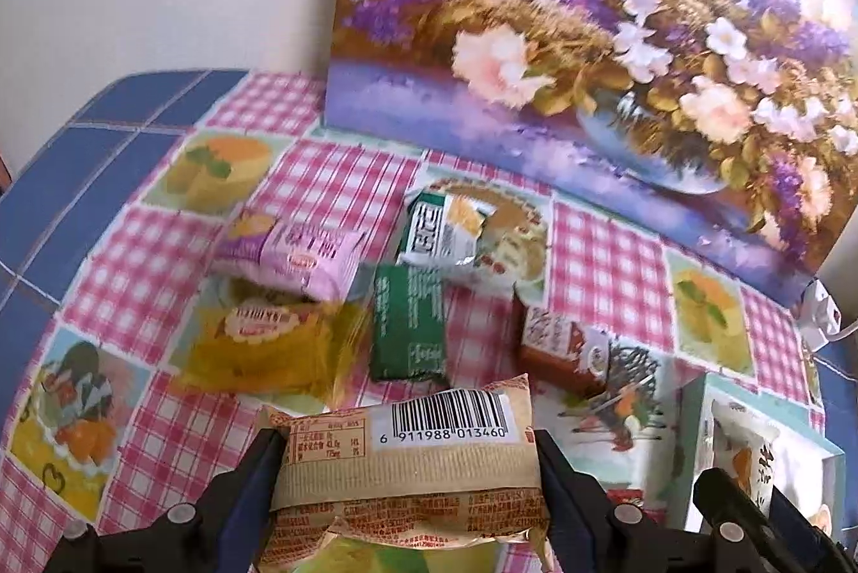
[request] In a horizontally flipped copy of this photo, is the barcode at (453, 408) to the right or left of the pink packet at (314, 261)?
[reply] left
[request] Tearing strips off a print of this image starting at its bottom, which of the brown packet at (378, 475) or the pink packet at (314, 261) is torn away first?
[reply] the brown packet
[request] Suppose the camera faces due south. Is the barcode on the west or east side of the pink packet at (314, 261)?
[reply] west
